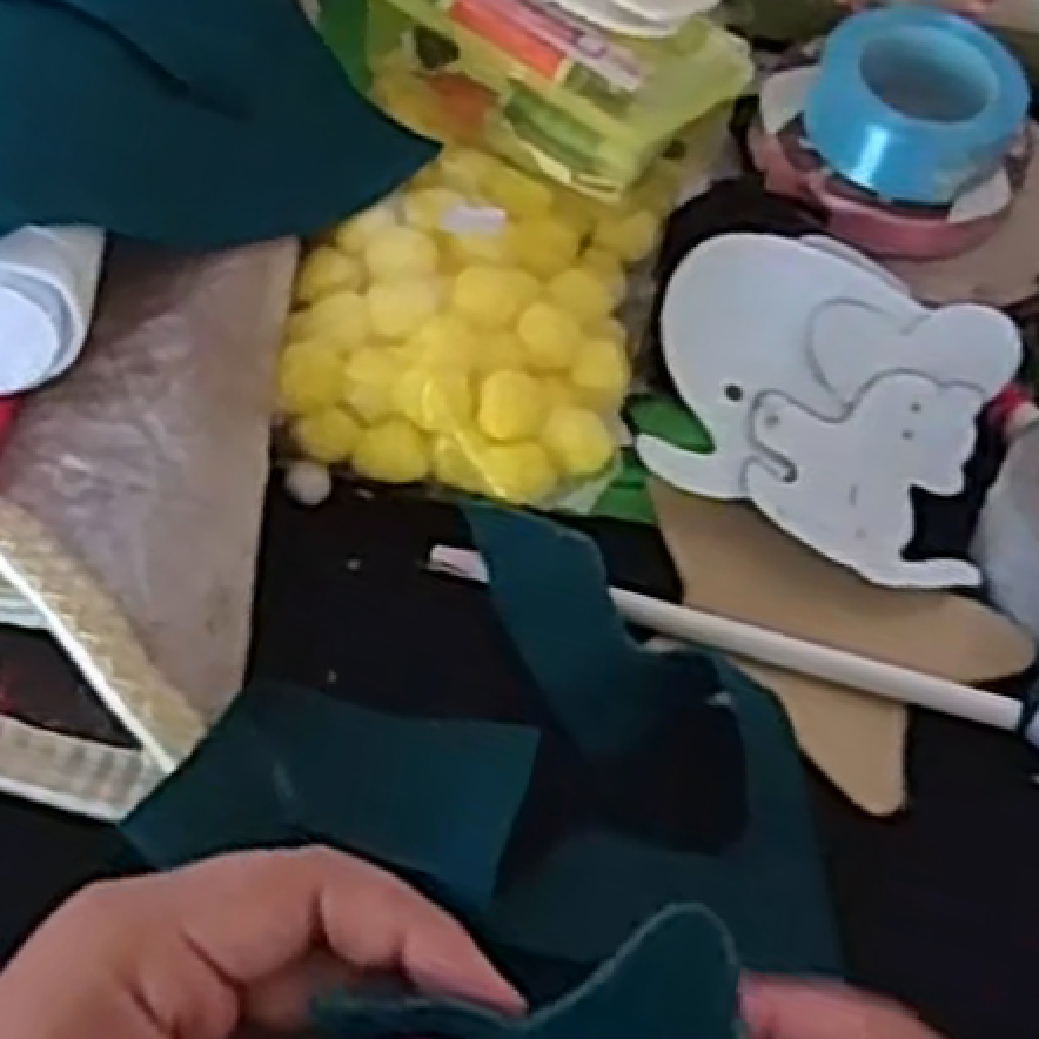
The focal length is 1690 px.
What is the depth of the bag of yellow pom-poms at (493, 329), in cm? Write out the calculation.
Opposite edges: (279, 356), (632, 356)
Real size: about 11.7 cm
Size in pixels = 632 - 279 = 353 px
Distance = focal length * real size / size in pixels = 1690 * 11.7 / 353 = 56.0 cm
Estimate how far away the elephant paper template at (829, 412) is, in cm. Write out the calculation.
Opposite edges: (658, 313), (1013, 381)
Real size: about 11.5 cm
Size in pixels = sqrt((1013 - 658)^2 + (381 - 313)^2) = 361 px
Distance = focal length * real size / size in pixels = 1690 * 11.5 / 361 = 53.8 cm
